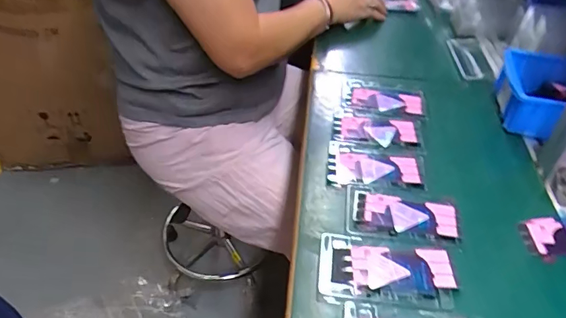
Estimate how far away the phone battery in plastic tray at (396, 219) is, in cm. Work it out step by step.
Opposite edges: (345, 215), (461, 230)
Real size: about 13.0 cm
Size in the image = sqrt((461 - 345)^2 + (230 - 215)^2) = 117 px
Focal length: about 450 px
Depth = focal length * real size / size in the image = 450 * 13.0 / 117 = 50.0 cm
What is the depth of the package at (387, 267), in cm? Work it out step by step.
Opposite edges: (318, 265), (456, 280)
Real size: about 13.8 cm
Size in the image = sqrt((456 - 318)^2 + (280 - 265)^2) = 139 px
Depth = focal length * real size / size in the image = 450 * 13.8 / 139 = 44.7 cm
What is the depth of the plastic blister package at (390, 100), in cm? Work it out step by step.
Opposite edges: (346, 93), (426, 108)
Real size: about 11.9 cm
Size in the image = sqrt((426 - 346)^2 + (108 - 93)^2) = 81 px
Depth = focal length * real size / size in the image = 450 * 11.9 / 81 = 66.1 cm
